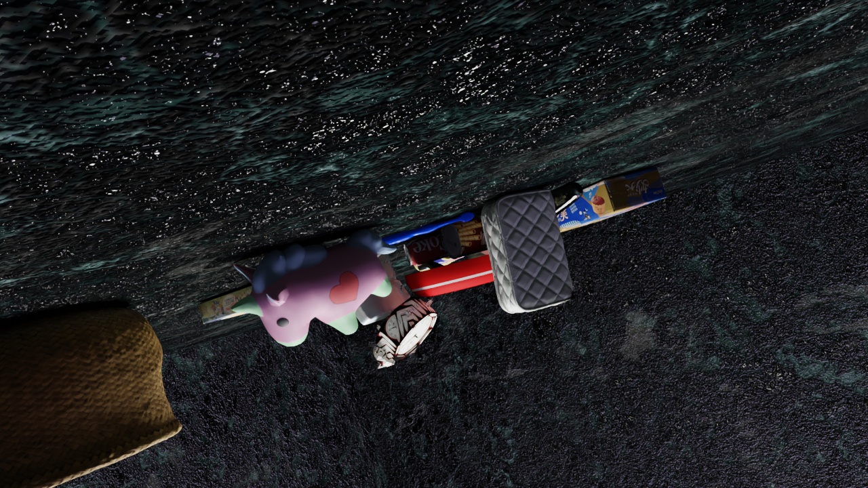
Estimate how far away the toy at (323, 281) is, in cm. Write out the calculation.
Endpoints: (231, 308), (387, 276)
True size ≈ 21.6 cm
Size in pixels = sqrt((387 - 231)^2 + (308 - 276)^2) = 159 px
Focal length ≈ 620 px
Distance = focal length * true size / size in pixels = 620 * 21.6 / 159 = 84.2 cm
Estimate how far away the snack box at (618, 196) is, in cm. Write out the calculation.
Endpoints: (557, 216), (661, 179)
True size ≈ 23.5 cm
Size in pixels = sqrt((661 - 557)^2 + (216 - 179)^2) = 110 px
Distance = focal length * true size / size in pixels = 620 * 23.5 / 110 = 132.5 cm
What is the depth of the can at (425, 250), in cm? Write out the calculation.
Endpoints: (405, 252), (442, 239)
True size ≈ 7.9 cm
Size in pixels = sqrt((442 - 405)^2 + (252 - 239)^2) = 39 px
Distance = focal length * true size / size in pixels = 620 * 7.9 / 39 = 125.6 cm
